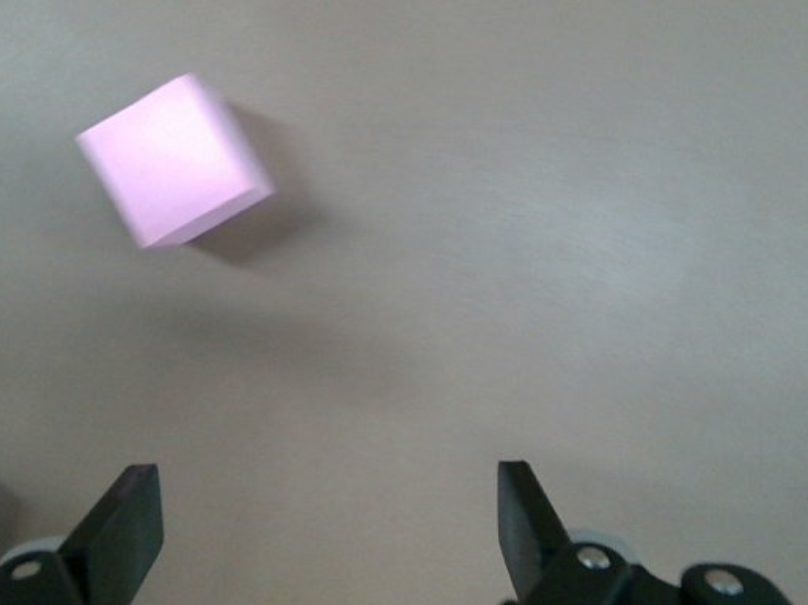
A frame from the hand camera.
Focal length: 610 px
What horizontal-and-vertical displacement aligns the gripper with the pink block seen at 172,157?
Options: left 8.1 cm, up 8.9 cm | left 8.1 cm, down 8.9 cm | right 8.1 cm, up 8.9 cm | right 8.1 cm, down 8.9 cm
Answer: left 8.1 cm, up 8.9 cm
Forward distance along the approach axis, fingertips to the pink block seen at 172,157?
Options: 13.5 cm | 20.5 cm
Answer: 13.5 cm
